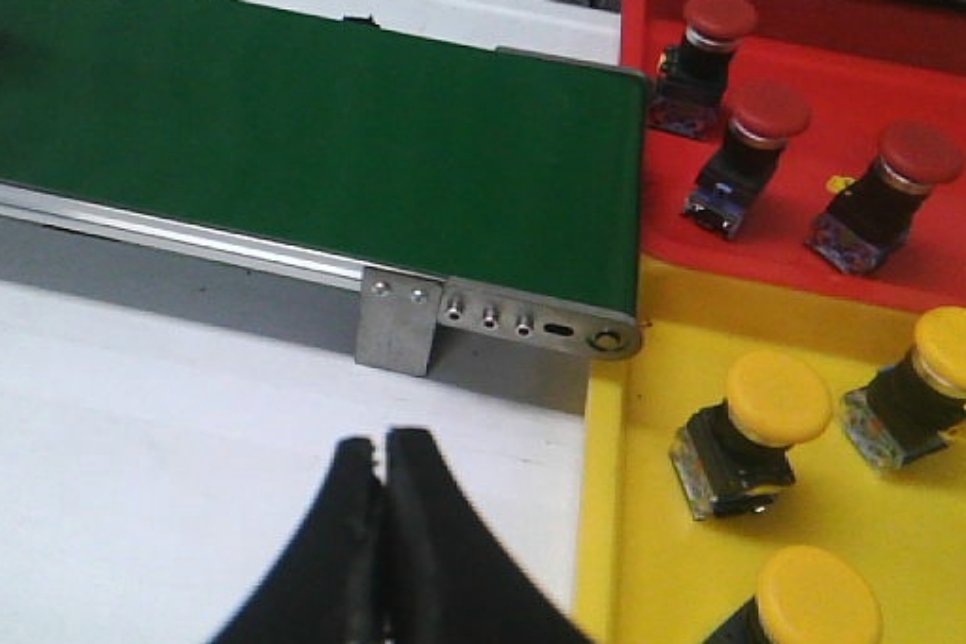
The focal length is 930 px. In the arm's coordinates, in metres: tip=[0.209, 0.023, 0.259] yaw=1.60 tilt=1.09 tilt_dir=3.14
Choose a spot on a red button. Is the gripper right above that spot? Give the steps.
Red button: at (916, 150)
Where the gripper would land: below the picture
Offset right in the picture ~ 0.246 m
Offset up in the picture ~ 0.258 m
Picture right, in the arm's axes = (cos(yaw), sin(yaw)) = (cos(1.60), sin(1.60)) = (-0.029, 1.000)
Picture up, in the arm's axes = (-sin(yaw), cos(yaw)) = (-1.000, -0.029)
Move = offset right * picture right + offset up * picture up = 0.246 * (-0.029, 1.000) + 0.258 * (-1.000, -0.029) = (-0.265, 0.239) m
Target = tip + move = (0.209, 0.023) + (-0.265, 0.239) = (-0.056, 0.262) m
Distance to move = sqrt((-0.265)**2 + 0.239**2) = 0.357 m
Lined up (within 0.02 m)? 0.357 >= 0.02, so no
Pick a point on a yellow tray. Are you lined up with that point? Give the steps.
Yellow tray: at (665, 575)
Where the gripper would land: below the picture
Offset right in the picture ~ 0.120 m
Offset up in the picture ~ 0.096 m
Picture right, in the arm's axes = (cos(yaw), sin(yaw)) = (cos(1.60), sin(1.60)) = (-0.029, 1.000)
Picture up, in the arm's axes = (-sin(yaw), cos(yaw)) = (-1.000, -0.029)
Move = offset right * picture right + offset up * picture up = 0.120 * (-0.029, 1.000) + 0.096 * (-1.000, -0.029) = (-0.099, 0.117) m
Target = tip + move = (0.209, 0.023) + (-0.099, 0.117) = (0.110, 0.140) m
Distance to move = sqrt((-0.099)**2 + 0.117**2) = 0.153 m
Lined up (within 0.02 m)? 0.153 >= 0.02, so no
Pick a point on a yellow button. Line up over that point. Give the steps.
Yellow button: at (778, 395)
Where the gripper would land: below the picture
Offset right in the picture ~ 0.147 m
Offset up in the picture ~ 0.130 m
Picture right, in the arm's axes = (cos(yaw), sin(yaw)) = (cos(1.60), sin(1.60)) = (-0.029, 1.000)
Picture up, in the arm's axes = (-sin(yaw), cos(yaw)) = (-1.000, -0.029)
Move = offset right * picture right + offset up * picture up = 0.147 * (-0.029, 1.000) + 0.130 * (-1.000, -0.029) = (-0.134, 0.143) m
Target = tip + move = (0.209, 0.023) + (-0.134, 0.143) = (0.075, 0.166) m
Distance to move = sqrt((-0.134)**2 + 0.143**2) = 0.196 m
Lined up to begin with (within 0.02 m)? 0.196 >= 0.02, so no
